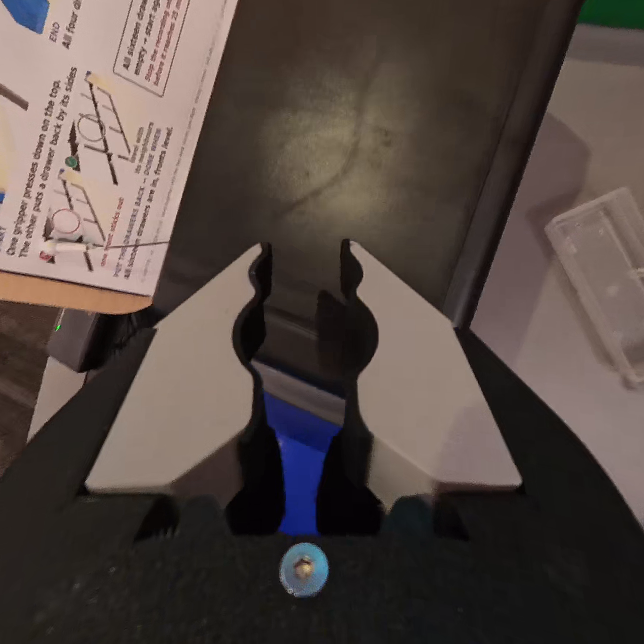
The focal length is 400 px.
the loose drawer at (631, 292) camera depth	348 millimeters
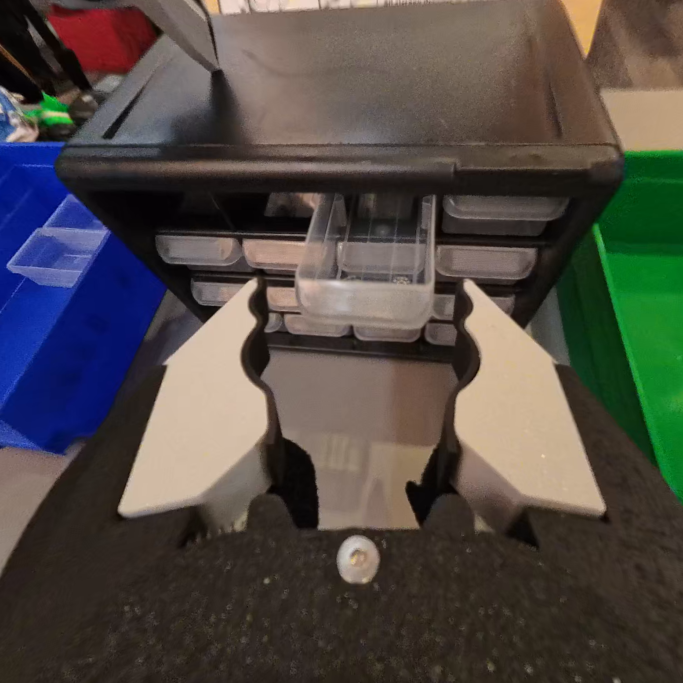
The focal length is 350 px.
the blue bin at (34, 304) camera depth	427 millimeters
